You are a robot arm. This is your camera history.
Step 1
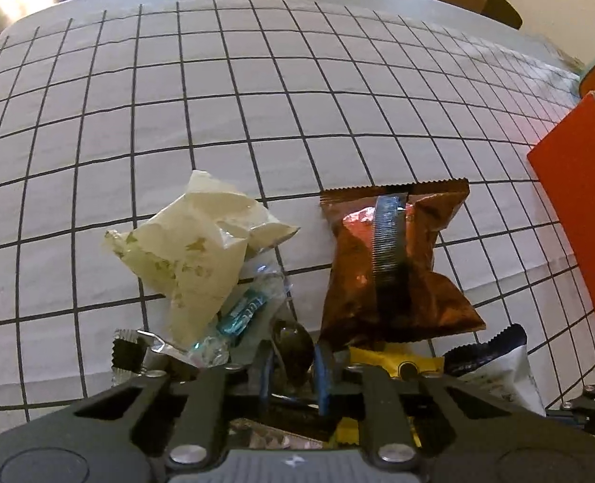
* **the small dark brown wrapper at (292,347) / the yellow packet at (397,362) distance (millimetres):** 53
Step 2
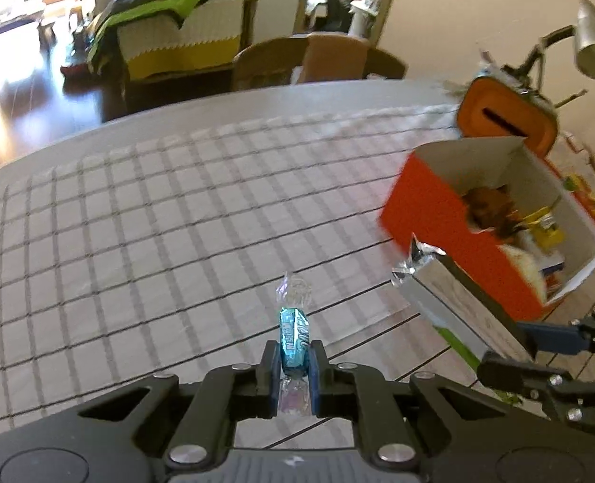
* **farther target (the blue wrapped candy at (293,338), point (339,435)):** point (339,435)
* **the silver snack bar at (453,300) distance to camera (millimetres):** 192
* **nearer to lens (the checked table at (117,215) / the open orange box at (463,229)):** open orange box
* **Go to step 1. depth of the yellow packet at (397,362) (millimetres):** 155
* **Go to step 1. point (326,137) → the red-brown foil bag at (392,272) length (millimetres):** 131
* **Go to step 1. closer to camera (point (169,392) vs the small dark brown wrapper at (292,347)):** point (169,392)
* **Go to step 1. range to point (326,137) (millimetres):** 249
